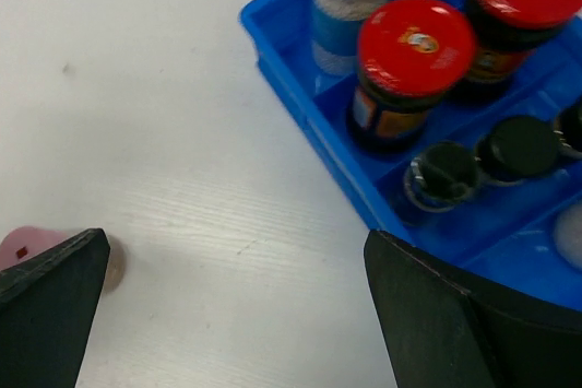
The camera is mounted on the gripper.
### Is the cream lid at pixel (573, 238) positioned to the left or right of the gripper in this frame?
Right.

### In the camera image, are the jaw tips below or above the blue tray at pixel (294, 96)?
Below.

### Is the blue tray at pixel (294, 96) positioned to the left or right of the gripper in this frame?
Right.

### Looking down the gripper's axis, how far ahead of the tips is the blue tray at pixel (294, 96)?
Approx. 17 cm.

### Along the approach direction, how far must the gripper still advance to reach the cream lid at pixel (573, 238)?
Approx. 9 cm.

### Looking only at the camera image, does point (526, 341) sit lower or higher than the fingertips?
Lower.

